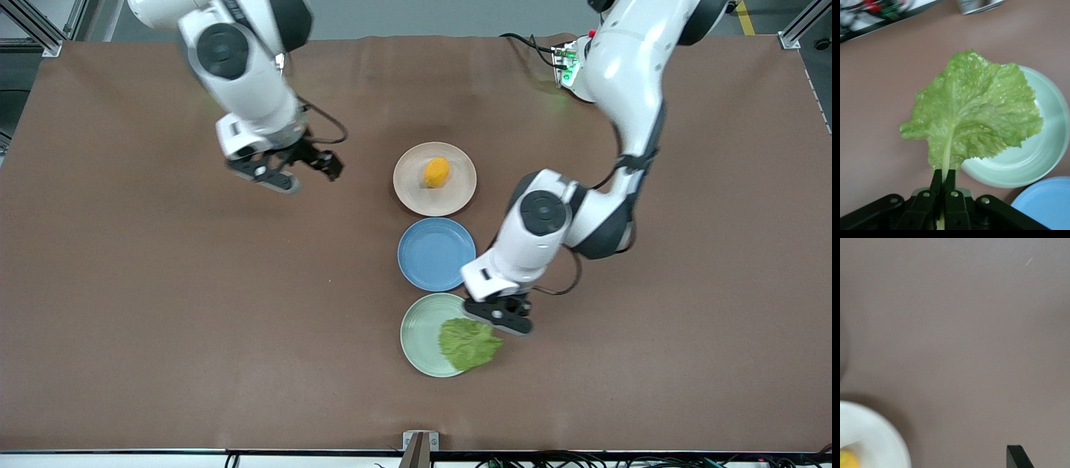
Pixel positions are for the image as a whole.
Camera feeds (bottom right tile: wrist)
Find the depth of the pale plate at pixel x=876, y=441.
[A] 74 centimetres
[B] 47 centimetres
B

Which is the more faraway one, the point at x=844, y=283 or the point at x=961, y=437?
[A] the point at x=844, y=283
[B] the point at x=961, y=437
B

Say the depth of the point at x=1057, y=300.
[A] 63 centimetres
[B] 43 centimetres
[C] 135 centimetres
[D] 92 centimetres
B

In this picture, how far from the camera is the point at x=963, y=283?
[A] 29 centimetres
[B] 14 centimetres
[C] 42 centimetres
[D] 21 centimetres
C

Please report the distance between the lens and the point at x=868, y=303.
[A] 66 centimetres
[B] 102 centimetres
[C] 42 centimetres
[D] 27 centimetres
C

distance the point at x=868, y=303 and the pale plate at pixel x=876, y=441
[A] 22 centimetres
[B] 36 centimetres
A

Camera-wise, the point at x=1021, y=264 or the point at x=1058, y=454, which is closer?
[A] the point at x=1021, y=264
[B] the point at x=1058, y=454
A

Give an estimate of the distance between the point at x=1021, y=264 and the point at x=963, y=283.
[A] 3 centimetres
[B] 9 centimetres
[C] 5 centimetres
B

